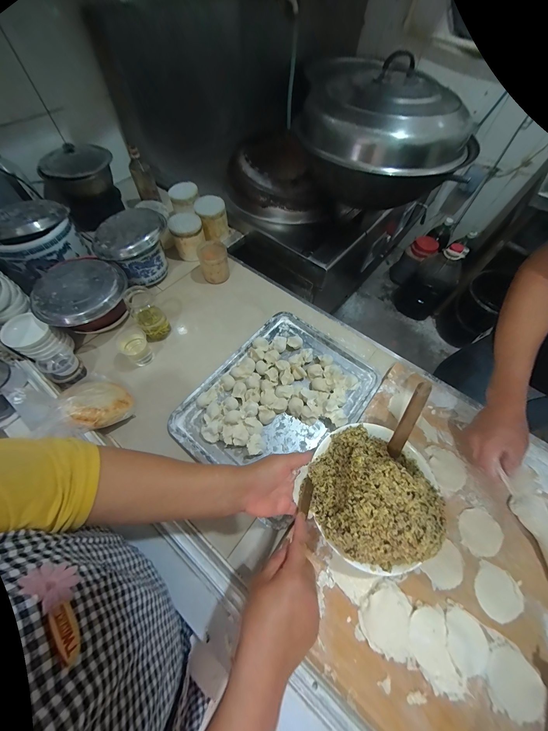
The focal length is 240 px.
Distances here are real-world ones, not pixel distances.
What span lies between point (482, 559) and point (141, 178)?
1.351 meters

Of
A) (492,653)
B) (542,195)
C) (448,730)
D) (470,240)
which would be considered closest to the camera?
(448,730)

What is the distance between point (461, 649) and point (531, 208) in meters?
1.506

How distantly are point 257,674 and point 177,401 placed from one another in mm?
477

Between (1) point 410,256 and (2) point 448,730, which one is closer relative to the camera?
(2) point 448,730

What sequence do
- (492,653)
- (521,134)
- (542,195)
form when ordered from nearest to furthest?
(492,653) → (542,195) → (521,134)

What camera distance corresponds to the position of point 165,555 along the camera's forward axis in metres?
0.396

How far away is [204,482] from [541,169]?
2.172 m

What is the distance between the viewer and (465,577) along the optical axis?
41.7 cm

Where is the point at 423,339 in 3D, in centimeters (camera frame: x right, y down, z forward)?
(98.3, -17.2, 160.0)

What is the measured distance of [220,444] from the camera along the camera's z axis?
524 mm

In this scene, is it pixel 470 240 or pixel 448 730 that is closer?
pixel 448 730

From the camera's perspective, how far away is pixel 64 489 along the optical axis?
0.248 m

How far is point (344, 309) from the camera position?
1.732 meters

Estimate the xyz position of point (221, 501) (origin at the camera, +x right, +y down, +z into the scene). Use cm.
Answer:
(-6.8, 17.4, 31.2)

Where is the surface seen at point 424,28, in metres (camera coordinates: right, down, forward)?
(0.825, -1.845, 1.336)

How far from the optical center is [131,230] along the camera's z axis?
24.20 inches

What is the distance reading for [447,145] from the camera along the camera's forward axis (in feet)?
2.006

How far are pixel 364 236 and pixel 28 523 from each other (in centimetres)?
101.9

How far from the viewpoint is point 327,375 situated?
0.598 metres

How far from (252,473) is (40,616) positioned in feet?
0.685

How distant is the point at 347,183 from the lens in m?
0.725

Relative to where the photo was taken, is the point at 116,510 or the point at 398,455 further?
the point at 398,455
